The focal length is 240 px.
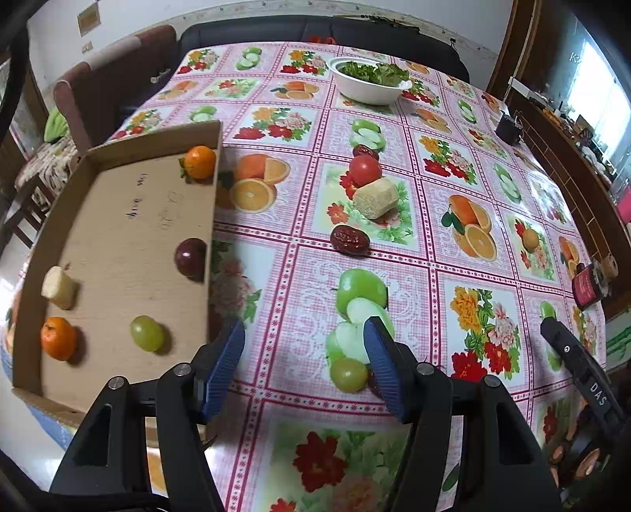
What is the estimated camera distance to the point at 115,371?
12.4 cm

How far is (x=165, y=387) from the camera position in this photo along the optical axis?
0.062 m

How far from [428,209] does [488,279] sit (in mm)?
96

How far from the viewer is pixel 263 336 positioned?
15.9cm

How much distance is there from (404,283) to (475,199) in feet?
0.580

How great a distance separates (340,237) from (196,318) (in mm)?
123

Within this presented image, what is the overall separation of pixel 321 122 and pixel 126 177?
0.265 meters

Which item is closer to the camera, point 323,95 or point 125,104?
point 323,95

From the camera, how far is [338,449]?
0.119 metres

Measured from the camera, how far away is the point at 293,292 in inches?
6.99

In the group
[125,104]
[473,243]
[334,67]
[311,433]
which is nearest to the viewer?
[311,433]

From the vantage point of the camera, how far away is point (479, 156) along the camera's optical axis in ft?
0.968

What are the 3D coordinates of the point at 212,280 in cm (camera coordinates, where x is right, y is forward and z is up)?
(-7.0, 17.7, -1.7)

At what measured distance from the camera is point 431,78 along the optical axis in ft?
1.288

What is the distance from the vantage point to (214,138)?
0.803 feet

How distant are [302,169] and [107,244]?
215mm

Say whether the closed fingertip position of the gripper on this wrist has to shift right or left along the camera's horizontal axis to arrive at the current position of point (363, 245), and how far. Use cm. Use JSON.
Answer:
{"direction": "right", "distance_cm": 4.6}

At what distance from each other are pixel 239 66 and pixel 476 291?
0.558 meters

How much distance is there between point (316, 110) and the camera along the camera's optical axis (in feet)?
1.020

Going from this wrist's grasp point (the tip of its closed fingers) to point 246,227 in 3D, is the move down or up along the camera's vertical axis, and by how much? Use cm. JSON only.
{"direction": "up", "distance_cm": 6.1}

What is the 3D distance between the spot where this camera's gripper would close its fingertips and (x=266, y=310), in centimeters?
4.7

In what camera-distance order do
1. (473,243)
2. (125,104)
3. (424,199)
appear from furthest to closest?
(125,104) > (424,199) > (473,243)

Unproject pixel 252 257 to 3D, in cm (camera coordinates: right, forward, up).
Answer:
(-4.0, 19.0, 0.1)

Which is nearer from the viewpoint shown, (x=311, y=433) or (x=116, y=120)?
(x=311, y=433)

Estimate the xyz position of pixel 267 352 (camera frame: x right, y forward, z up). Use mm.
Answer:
(-24, 153, -63)

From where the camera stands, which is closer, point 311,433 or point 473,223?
point 311,433

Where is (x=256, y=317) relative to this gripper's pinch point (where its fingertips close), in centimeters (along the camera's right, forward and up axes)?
(-3.3, 3.5, -0.7)
